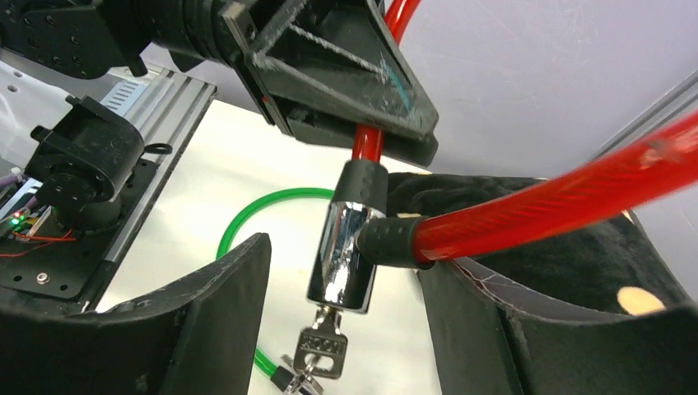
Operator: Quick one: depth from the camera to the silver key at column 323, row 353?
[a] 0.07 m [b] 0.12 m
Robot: b
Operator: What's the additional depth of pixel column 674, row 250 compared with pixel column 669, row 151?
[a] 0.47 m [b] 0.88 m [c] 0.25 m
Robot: a
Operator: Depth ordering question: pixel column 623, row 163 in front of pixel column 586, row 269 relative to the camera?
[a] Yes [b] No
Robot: a
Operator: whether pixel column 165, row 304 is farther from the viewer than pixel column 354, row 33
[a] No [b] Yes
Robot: a
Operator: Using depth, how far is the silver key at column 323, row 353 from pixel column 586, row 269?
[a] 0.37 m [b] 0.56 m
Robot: a
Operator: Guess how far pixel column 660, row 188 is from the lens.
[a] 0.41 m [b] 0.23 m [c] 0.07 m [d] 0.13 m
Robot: c
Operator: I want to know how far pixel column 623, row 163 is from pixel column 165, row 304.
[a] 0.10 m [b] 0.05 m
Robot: a
